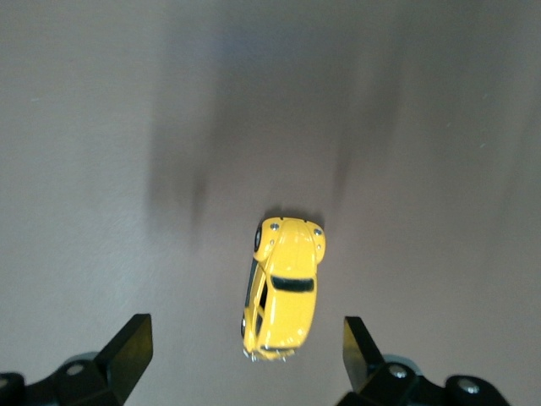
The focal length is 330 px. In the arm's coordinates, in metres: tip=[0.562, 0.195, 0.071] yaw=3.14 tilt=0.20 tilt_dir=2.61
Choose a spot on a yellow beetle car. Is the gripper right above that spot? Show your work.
Yellow beetle car: at (288, 244)
Spot straight below the gripper: (238, 263)
Offset right in the picture ≈ 0.032 m
Offset up in the picture ≈ 0.021 m
Picture right, in the arm's axes = (cos(yaw), sin(yaw)) = (cos(3.14), sin(3.14)) = (-1.000, 0.002)
Picture up, in the arm's axes = (-sin(yaw), cos(yaw)) = (-0.002, -1.000)
Move = offset right * picture right + offset up * picture up = 0.032 * (-1.000, 0.002) + 0.021 * (-0.002, -1.000) = (-0.032, -0.021) m
Target = tip + move = (0.562, 0.195) + (-0.032, -0.021) = (0.530, 0.174) m
Length of the move = sqrt((-0.032)^2 + (-0.021)^2) = 0.038 m
Lined up (within 0.02 m)? 0.038 >= 0.02, so no
